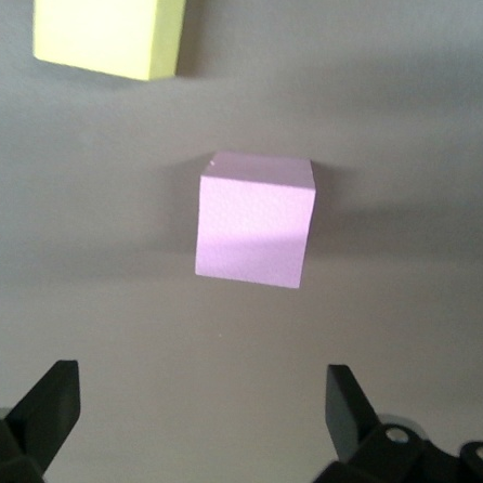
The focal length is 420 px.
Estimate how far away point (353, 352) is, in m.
0.323
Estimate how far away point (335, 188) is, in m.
0.276
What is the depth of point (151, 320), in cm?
33.2
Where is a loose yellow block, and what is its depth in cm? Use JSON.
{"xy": [107, 17], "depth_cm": 19.7}
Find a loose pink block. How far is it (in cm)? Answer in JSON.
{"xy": [256, 234], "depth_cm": 22.8}
